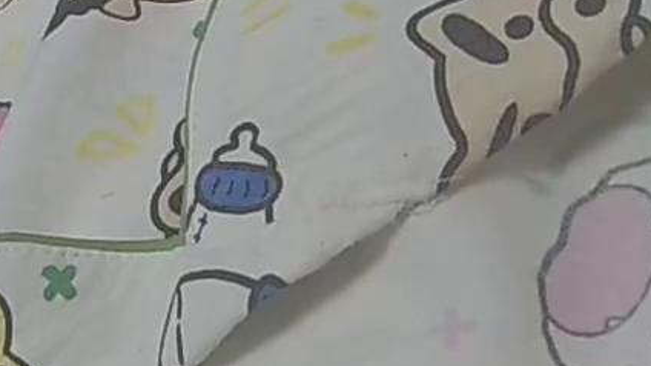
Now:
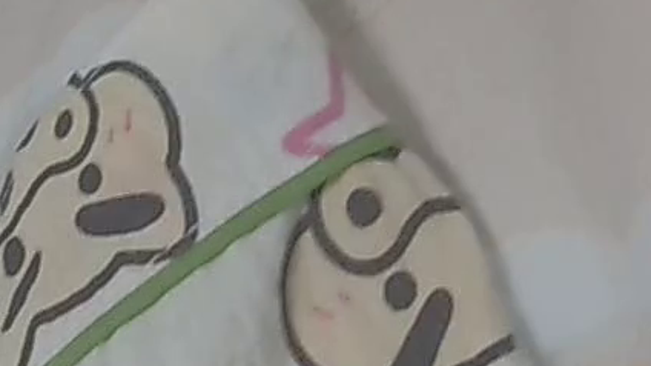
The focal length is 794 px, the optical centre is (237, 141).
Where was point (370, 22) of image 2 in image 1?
out of view
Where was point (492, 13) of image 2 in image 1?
out of view
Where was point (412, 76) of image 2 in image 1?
out of view
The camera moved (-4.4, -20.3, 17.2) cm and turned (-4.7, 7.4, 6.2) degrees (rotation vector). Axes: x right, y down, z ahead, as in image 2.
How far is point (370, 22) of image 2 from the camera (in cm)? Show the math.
In image 1: out of view, so can't triangulate
Depth: about 13.3 cm
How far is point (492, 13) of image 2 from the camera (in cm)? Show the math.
In image 1: out of view, so can't triangulate
Depth: about 12.3 cm
